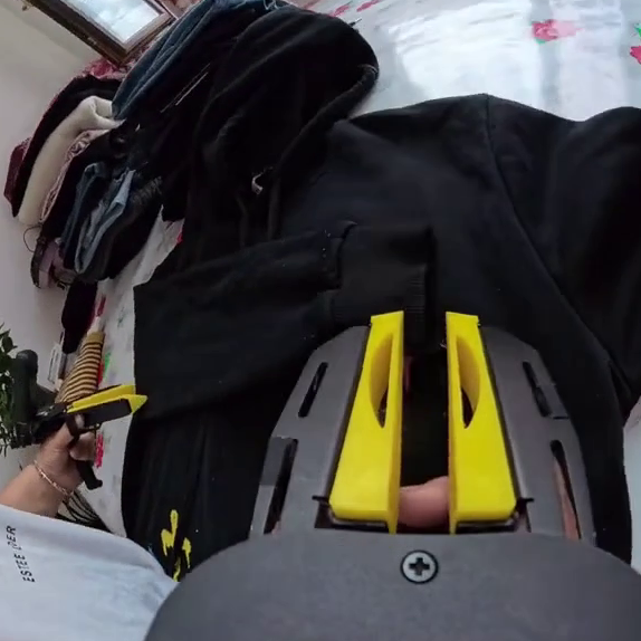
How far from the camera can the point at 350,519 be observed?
2.35 inches

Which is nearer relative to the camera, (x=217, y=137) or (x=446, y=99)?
(x=446, y=99)

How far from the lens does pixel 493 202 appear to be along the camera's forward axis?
0.18 metres

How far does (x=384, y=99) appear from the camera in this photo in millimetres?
333

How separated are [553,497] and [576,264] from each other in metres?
0.15

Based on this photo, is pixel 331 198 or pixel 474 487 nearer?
pixel 474 487

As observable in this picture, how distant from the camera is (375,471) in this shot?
65 millimetres

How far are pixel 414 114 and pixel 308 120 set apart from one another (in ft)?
0.58

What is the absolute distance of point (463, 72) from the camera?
0.885 ft

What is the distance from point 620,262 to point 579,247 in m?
0.03

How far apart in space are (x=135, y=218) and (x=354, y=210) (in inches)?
26.96

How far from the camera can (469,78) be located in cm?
26.1

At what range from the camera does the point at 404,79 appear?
1.071ft

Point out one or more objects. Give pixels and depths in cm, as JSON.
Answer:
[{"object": "black hoodie", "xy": [496, 225], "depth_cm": 17.4}]

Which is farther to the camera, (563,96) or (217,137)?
(217,137)

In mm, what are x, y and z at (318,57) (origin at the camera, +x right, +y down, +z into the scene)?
(-28, -369, 357)

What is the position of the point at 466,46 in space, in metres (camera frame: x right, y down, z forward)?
(0.162, -0.368, 0.285)

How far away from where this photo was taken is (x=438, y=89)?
0.928ft
